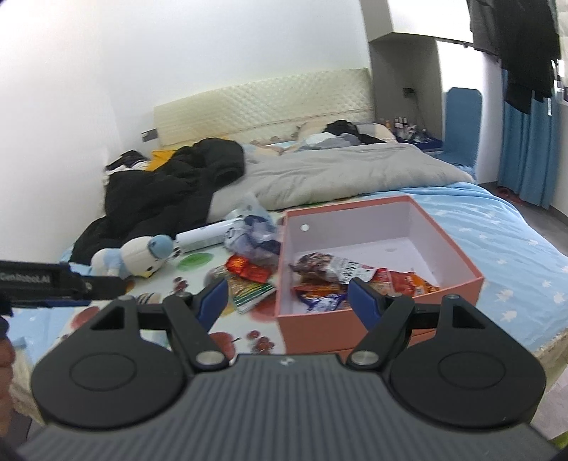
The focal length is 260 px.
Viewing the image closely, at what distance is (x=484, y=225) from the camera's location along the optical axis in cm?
60.7

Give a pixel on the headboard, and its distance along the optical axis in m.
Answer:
[262, 96], 1.920 m

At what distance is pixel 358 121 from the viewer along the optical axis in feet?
6.59

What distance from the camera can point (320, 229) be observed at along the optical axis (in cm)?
64.3

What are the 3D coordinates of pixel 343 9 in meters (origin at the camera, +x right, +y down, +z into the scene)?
(0.462, -1.754, 1.645)

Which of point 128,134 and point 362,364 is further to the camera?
point 128,134

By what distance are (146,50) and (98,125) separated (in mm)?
782

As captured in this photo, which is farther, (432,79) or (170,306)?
(432,79)

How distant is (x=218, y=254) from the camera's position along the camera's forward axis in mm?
719

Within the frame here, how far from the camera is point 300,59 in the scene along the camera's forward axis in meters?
1.85

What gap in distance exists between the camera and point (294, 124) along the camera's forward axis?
200.7 centimetres

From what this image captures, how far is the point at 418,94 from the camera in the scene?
6.000ft

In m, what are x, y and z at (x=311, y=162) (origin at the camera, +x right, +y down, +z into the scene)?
(0.100, -0.244, 1.104)

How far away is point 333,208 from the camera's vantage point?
0.62 metres

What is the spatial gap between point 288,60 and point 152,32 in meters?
1.26

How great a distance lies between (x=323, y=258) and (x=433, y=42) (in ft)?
6.19

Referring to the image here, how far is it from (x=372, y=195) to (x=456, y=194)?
0.31m

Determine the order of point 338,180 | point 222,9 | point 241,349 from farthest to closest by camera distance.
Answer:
point 222,9 → point 338,180 → point 241,349
